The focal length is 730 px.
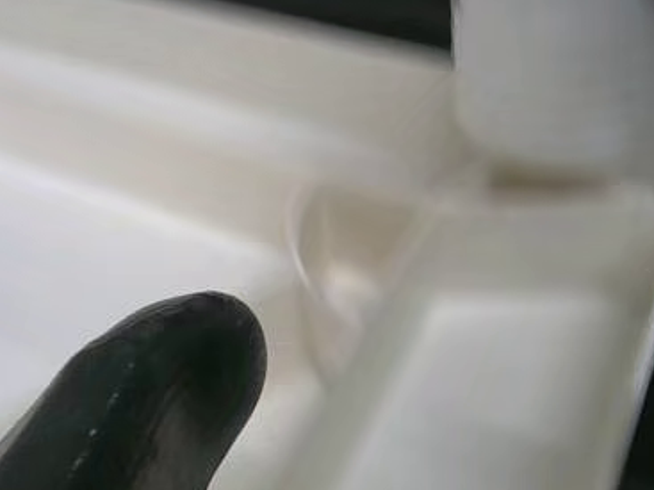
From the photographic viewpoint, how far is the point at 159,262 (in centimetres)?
20.1

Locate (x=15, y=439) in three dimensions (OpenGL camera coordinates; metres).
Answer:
(-0.027, -0.017, -0.066)

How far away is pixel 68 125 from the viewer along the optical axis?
0.233m

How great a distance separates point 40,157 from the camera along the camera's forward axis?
23.7 centimetres

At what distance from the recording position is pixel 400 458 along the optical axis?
0.483 feet

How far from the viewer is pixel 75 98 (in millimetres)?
236

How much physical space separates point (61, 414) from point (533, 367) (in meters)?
0.113

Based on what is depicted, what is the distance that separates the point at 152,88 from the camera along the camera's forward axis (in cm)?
23.2

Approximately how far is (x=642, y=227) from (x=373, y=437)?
75mm

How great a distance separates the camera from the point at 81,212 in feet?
0.723

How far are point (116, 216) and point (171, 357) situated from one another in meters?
0.147

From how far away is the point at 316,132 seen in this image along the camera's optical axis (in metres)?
0.207

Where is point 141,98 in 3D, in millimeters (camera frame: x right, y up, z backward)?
(-56, 45, -231)

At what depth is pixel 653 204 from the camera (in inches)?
6.08

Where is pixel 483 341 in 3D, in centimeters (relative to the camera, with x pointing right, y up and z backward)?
(3.6, -2.2, -16.3)
